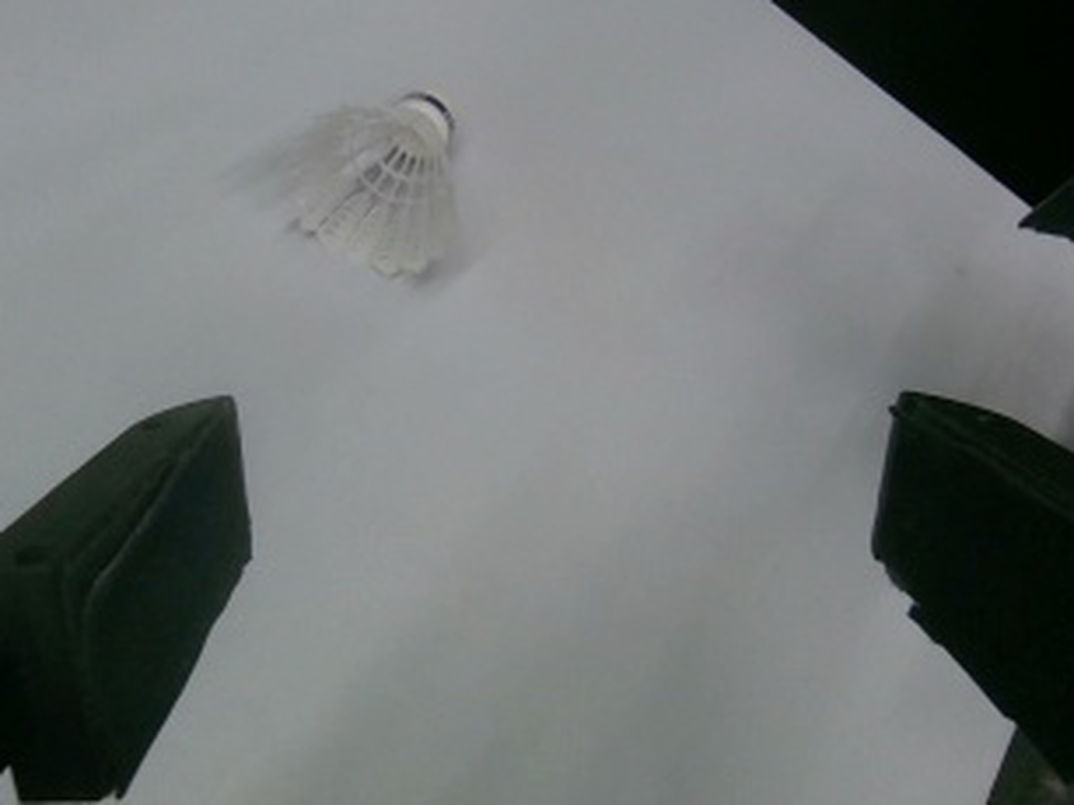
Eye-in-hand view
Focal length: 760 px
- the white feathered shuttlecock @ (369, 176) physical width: 0.064 meters.
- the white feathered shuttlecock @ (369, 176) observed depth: 0.308 meters.
